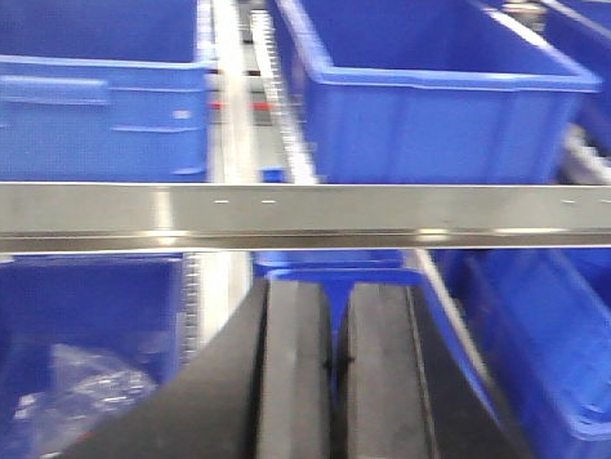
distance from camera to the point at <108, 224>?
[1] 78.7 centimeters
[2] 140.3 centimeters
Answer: 1
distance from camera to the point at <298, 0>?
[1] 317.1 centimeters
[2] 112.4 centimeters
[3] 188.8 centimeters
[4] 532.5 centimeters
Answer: 2
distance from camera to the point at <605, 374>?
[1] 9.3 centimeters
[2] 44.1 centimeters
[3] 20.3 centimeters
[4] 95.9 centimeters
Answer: 4
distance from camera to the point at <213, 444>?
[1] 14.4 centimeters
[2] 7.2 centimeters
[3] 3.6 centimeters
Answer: 2
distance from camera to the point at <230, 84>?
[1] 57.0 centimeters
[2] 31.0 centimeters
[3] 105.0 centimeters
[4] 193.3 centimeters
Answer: 3
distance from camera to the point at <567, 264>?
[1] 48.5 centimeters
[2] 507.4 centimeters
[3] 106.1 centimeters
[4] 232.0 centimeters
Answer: 3
